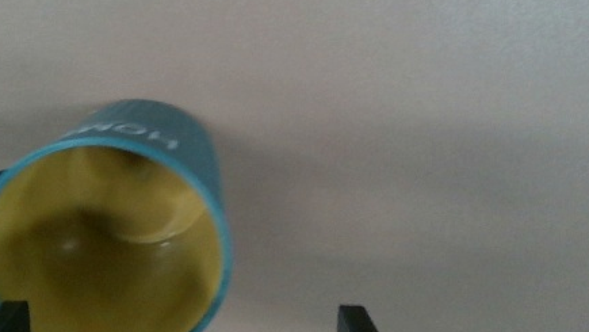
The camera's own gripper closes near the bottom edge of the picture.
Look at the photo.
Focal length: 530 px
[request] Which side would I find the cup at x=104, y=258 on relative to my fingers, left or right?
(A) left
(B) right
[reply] A
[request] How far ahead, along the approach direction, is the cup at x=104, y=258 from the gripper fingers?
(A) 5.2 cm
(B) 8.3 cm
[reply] B
